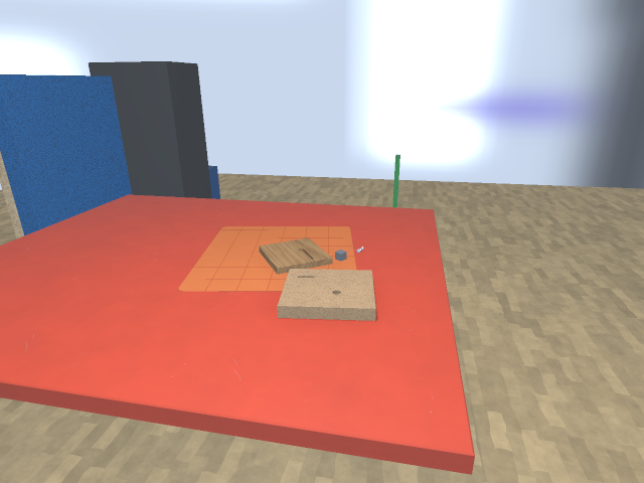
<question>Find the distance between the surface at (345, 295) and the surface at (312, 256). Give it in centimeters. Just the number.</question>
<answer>19.0</answer>
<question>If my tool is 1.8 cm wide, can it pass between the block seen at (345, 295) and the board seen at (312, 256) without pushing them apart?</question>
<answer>yes</answer>
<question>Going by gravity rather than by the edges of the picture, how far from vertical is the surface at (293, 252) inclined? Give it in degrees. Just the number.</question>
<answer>90</answer>
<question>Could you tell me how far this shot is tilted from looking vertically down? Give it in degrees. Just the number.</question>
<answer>69</answer>
